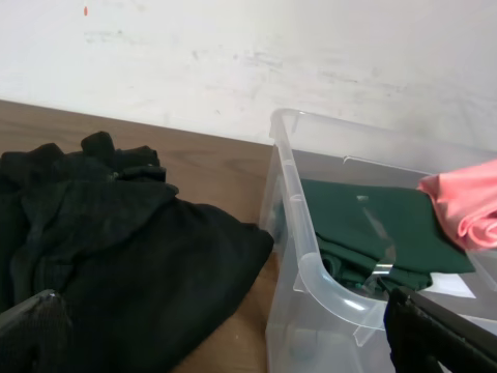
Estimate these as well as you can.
**Question:** Would the horizontal pixel coordinate of the centre be smaller than that of the green garment at (348, 207)? Answer in JSON.
**Answer:** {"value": "yes"}

**Question:** From which side should air be blown at the container at (325, 325) to move it toward the photo's middle, left or right? Answer in JSON.
**Answer:** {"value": "right"}

